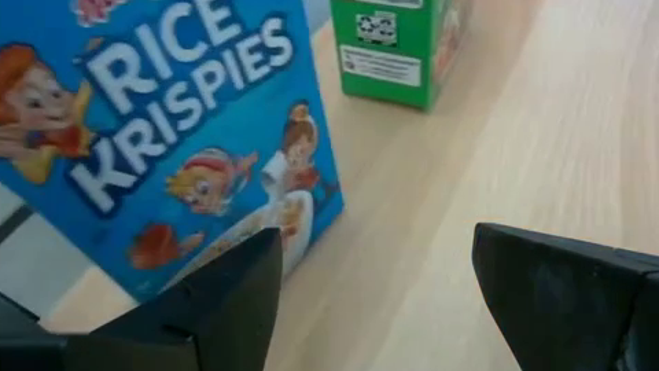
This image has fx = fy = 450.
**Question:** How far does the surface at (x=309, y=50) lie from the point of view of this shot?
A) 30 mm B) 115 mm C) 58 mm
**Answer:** B) 115 mm

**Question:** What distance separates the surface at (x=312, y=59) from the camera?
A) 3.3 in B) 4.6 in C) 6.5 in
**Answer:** B) 4.6 in

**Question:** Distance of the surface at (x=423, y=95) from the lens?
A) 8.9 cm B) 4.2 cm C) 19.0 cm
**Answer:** C) 19.0 cm

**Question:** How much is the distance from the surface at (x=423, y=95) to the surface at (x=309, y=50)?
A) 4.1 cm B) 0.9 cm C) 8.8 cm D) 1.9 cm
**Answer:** C) 8.8 cm

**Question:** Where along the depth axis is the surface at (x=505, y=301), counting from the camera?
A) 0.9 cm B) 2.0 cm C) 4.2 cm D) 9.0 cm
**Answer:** D) 9.0 cm

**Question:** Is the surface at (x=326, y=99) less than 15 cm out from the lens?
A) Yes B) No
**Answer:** B) No

